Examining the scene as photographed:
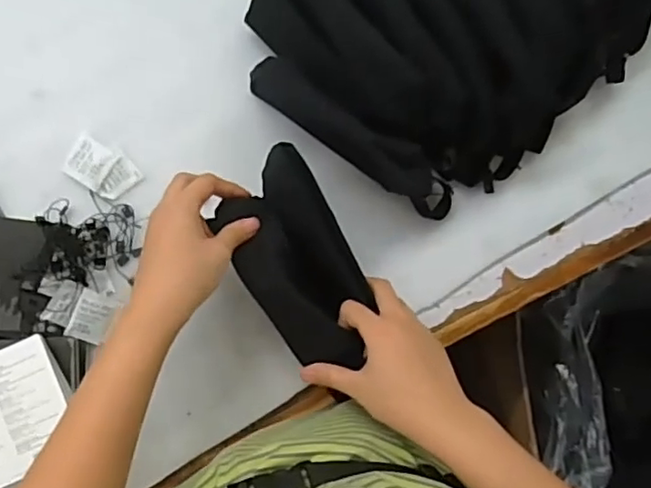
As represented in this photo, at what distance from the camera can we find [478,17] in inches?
19.93

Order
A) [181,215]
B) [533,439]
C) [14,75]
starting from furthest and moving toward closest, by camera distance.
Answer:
1. [533,439]
2. [14,75]
3. [181,215]

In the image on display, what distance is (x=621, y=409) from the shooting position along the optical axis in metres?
0.873

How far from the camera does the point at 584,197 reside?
606mm

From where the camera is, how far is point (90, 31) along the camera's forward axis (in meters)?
0.590

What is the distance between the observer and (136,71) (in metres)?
0.599

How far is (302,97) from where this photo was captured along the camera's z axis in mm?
517

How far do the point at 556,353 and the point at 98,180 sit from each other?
0.613 m

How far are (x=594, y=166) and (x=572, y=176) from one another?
0.090ft

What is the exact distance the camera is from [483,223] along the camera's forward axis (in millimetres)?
592

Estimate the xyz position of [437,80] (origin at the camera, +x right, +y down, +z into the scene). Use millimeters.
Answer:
(93, -136, 502)

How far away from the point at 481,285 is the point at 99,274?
1.171 feet

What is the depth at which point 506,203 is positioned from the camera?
0.593m

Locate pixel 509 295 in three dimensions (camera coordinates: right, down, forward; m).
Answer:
(0.180, 0.050, 0.592)

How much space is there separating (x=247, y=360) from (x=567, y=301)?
0.498 m

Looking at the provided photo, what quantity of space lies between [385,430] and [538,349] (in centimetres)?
44.0

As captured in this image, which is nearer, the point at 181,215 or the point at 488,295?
the point at 181,215

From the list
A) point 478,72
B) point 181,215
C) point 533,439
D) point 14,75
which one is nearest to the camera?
point 181,215

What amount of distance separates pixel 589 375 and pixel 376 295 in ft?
1.620

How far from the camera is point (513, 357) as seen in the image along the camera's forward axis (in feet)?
2.531

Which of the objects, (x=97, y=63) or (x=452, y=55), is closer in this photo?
(x=452, y=55)

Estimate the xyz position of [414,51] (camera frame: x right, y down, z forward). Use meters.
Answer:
(0.075, -0.162, 0.505)

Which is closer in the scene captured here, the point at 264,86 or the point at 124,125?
the point at 264,86
